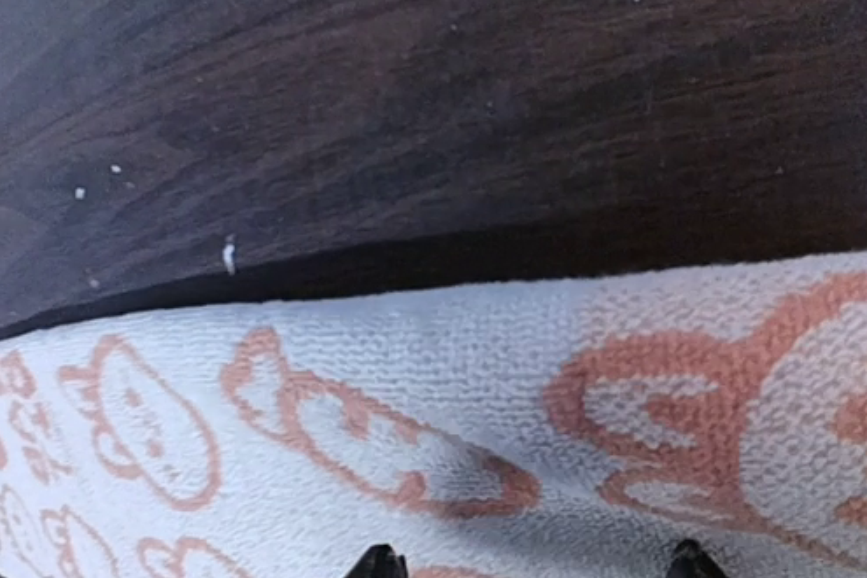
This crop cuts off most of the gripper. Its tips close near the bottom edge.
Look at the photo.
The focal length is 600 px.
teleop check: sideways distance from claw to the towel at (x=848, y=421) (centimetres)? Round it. 5 centimetres right.
